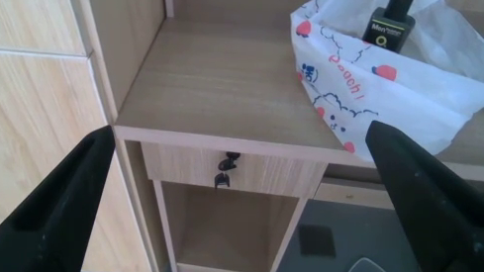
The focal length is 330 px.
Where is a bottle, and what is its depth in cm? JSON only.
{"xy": [390, 27], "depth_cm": 47.6}
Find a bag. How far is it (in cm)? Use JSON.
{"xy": [419, 89], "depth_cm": 37.5}
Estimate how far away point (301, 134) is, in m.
0.45
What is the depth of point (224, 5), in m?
0.67
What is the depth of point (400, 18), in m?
0.47
